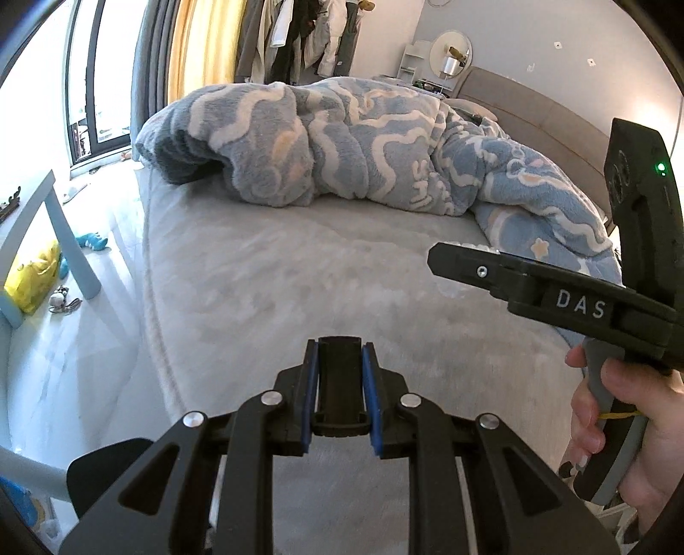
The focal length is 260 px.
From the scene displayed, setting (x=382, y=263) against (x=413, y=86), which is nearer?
(x=382, y=263)

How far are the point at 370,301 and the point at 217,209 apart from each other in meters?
0.208

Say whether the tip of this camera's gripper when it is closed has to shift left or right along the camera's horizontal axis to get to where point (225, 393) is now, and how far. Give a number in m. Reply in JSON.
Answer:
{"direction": "left", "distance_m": 0.074}

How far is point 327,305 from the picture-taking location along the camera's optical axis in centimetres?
21.6

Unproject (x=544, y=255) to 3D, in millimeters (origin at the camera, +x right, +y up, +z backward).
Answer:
(305, 42, -304)

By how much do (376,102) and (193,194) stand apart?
316mm

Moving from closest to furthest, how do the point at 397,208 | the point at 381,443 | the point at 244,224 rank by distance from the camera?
1. the point at 381,443
2. the point at 244,224
3. the point at 397,208

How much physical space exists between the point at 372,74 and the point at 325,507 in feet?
8.950

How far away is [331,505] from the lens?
11.1 centimetres

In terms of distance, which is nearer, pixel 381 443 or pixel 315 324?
pixel 381 443

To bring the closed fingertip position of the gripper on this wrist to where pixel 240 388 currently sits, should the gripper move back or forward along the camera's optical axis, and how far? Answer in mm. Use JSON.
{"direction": "forward", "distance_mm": 21}

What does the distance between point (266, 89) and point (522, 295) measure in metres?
0.305

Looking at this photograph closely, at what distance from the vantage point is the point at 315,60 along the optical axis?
56.94 inches

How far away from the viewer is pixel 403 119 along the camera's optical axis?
36.0 cm

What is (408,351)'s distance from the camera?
198mm

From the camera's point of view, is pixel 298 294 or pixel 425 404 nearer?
pixel 425 404

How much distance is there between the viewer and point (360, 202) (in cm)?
38.1

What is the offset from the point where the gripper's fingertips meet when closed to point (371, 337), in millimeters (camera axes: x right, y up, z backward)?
(25, -8, -70)

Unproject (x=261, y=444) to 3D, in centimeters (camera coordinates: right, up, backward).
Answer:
(-2.0, -4.0, -5.5)

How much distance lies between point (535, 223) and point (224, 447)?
46.6cm

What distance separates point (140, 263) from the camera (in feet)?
0.823

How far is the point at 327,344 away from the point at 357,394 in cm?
2.6

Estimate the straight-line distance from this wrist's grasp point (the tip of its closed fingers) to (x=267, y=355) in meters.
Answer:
0.066

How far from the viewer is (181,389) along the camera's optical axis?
14.9cm

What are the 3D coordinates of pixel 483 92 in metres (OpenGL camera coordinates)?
(1.074, 1.432, -1.355)

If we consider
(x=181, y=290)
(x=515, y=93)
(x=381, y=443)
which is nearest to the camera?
(x=381, y=443)

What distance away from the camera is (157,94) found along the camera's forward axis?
101.2 cm
